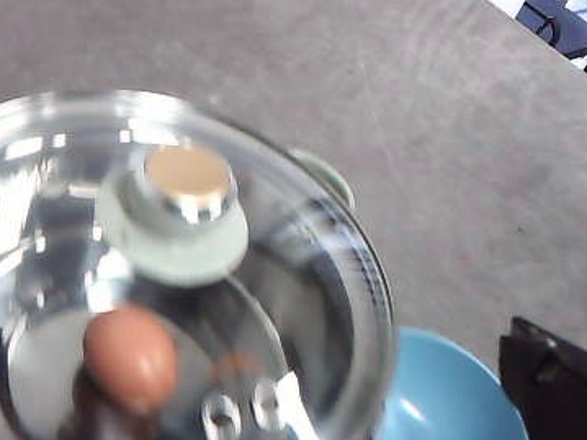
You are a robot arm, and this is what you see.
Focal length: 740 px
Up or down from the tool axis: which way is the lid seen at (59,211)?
down
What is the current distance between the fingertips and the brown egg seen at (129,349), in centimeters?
about 25.7 cm
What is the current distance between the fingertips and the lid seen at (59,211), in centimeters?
about 30.5 cm
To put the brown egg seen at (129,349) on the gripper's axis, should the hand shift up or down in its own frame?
down
